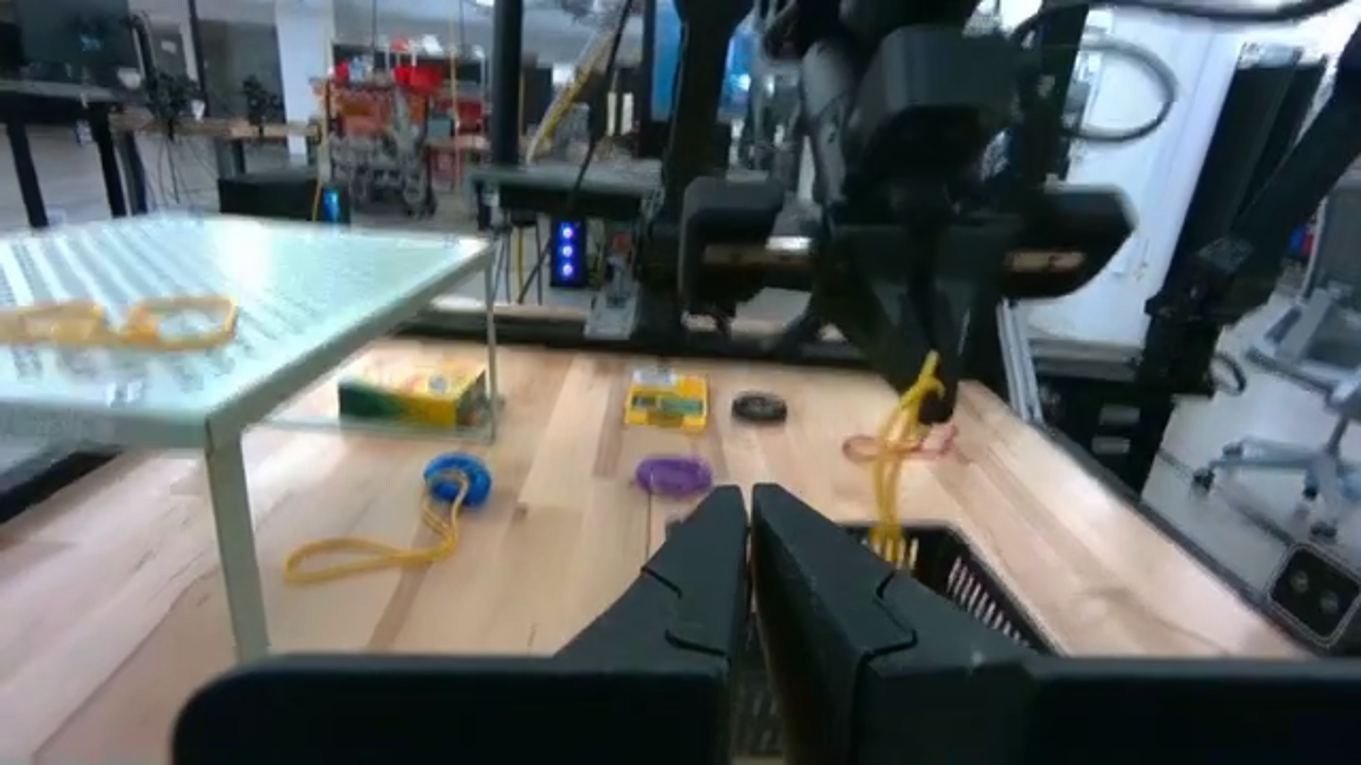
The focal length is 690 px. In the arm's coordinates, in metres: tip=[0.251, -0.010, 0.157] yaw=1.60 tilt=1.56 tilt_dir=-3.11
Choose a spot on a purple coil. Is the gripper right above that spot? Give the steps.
Purple coil: pixel (673, 477)
Spot straight below the gripper: below the image
Offset right in the image ≈ -0.008 m
Offset up in the image ≈ 0.350 m
Image right, in the arm's axes = (cos(yaw), sin(yaw)) = (cos(1.60), sin(1.60)) = (-0.029, 1.000)
Image up, in the arm's axes = (-sin(yaw), cos(yaw)) = (-1.000, -0.029)
Move = offset right × image right + offset up × image up = -0.008 × (-0.029, 1.000) + 0.350 × (-1.000, -0.029) = (-0.350, -0.018) m
Goal = tip + move = (0.251, -0.010) + (-0.350, -0.018) = (-0.099, -0.028) m
Distance to move = √((-0.350)² + (-0.018)²) = 0.350 m
Lined up (within 0.02 m)? 0.350 ≥ 0.02, so no
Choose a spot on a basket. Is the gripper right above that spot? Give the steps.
Basket: pixel (947, 566)
Spot straight below the gripper: below the image
Offset right in the image ≈ 0.135 m
Offset up in the image ≈ 0.204 m
Image right, in the arm's axes = (cos(yaw), sin(yaw)) = (cos(1.60), sin(1.60)) = (-0.029, 1.000)
Image up, in the arm's axes = (-sin(yaw), cos(yaw)) = (-1.000, -0.029)
Move = offset right × image right + offset up × image up = 0.135 × (-0.029, 1.000) + 0.204 × (-1.000, -0.029) = (-0.208, 0.129) m
Goal = tip + move = (0.251, -0.010) + (-0.208, 0.129) = (0.043, 0.119) m
Distance to move = √((-0.208)² + 0.129²) = 0.245 m
Lined up (within 0.02 m)? 0.245 ≥ 0.02, so no
